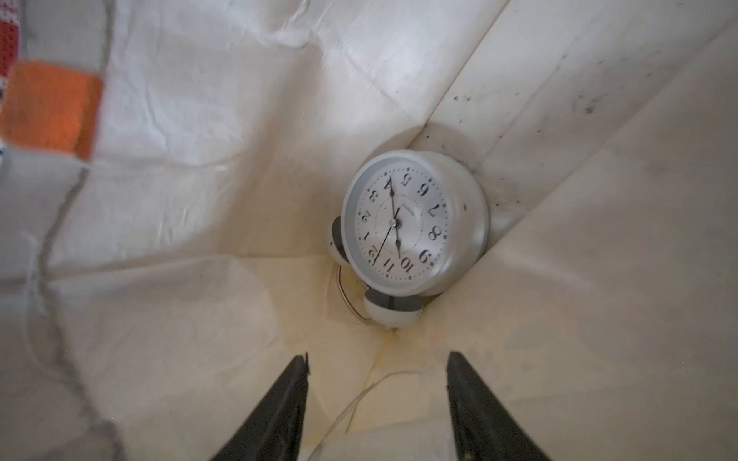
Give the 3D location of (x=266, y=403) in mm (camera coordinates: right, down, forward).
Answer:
(-28, 45, 70)

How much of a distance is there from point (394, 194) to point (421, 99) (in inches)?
3.16

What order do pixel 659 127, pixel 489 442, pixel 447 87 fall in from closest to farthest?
pixel 489 442 → pixel 659 127 → pixel 447 87

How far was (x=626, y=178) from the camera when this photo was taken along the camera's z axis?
0.154 m

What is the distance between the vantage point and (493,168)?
195 millimetres

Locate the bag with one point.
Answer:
[200, 199]

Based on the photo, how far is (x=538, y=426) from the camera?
0.465ft

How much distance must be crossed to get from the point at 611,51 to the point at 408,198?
0.148 m

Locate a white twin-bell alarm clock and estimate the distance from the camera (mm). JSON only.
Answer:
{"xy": [415, 227], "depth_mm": 193}

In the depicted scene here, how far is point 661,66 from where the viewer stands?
0.478ft

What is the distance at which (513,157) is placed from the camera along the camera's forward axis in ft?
0.617

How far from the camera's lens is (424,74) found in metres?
0.207

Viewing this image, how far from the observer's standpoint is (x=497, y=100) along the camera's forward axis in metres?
0.193

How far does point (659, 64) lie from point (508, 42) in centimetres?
8.6

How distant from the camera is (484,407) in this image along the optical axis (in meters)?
0.068

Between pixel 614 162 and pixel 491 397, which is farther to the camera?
pixel 614 162

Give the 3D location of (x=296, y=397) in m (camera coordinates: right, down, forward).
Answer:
(-0.024, 0.052, 0.084)

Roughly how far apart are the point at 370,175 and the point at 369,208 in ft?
0.084

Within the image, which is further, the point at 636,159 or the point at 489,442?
the point at 636,159
